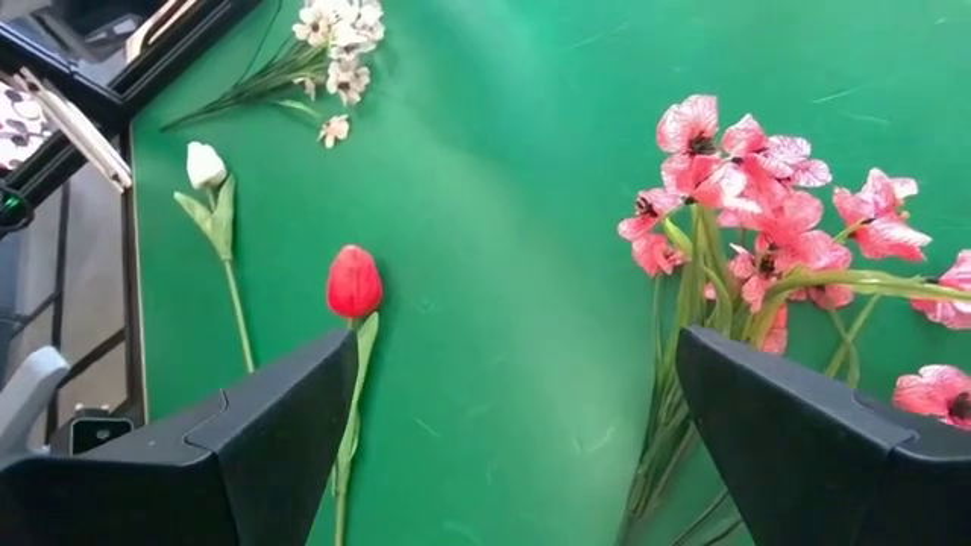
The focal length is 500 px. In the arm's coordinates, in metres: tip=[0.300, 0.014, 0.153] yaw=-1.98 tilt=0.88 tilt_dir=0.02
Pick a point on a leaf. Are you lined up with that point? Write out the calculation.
Leaf: pixel (223, 214)
Where the gripper would land if lowered straight down: (653, 424)
Error right in the picture ≈ -0.331 m
Error up in the picture ≈ 0.189 m
Picture right, in the arm's axes = (cos(yaw), sin(yaw)) = (cos(-1.98), sin(-1.98)) = (-0.398, -0.917)
Picture up, in the arm's axes = (-sin(yaw), cos(yaw)) = (0.917, -0.398)
Move = error right * picture right + error up * picture up = -0.331 * (-0.398, -0.917) + 0.189 * (0.917, -0.398) = (0.305, 0.228) m
New position = tip + move = (0.300, 0.014) + (0.305, 0.228) = (0.605, 0.242) m
Length of the move = sqrt(0.305^2 + 0.228^2) = 0.381 m
Lined up (within 0.02 m)? 0.381 >= 0.02, so no
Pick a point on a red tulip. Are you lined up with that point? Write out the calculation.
Red tulip: pixel (355, 290)
Where the gripper would land if lowered straight down: (653, 424)
Error right in the picture ≈ -0.167 m
Error up in the picture ≈ 0.088 m
Picture right, in the arm's axes = (cos(yaw), sin(yaw)) = (cos(-1.98), sin(-1.98)) = (-0.398, -0.917)
Picture up, in the arm's axes = (-sin(yaw), cos(yaw)) = (0.917, -0.398)
Move = error right * picture right + error up * picture up = -0.167 * (-0.398, -0.917) + 0.088 * (0.917, -0.398) = (0.147, 0.118) m
New position = tip + move = (0.300, 0.014) + (0.147, 0.118) = (0.447, 0.132) m
Length of the move = sqrt(0.147^2 + 0.118^2) = 0.189 m
Lined up (within 0.02 m)? 0.189 >= 0.02, so no
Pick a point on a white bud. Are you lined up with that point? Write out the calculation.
White bud: pixel (204, 161)
Where the gripper would land if lowered straight down: (653, 424)
Error right in the picture ≈ -0.358 m
Error up in the picture ≈ 0.244 m
Picture right, in the arm's axes = (cos(yaw), sin(yaw)) = (cos(-1.98), sin(-1.98)) = (-0.398, -0.917)
Picture up, in the arm's axes = (-sin(yaw), cos(yaw)) = (0.917, -0.398)
Move = error right * picture right + error up * picture up = -0.358 * (-0.398, -0.917) + 0.244 * (0.917, -0.398) = (0.366, 0.231) m
New position = tip + move = (0.300, 0.014) + (0.366, 0.231) = (0.666, 0.245) m
Length of the move = sqrt(0.366^2 + 0.231^2) = 0.433 m
Lined up (within 0.02 m)? 0.433 >= 0.02, so no
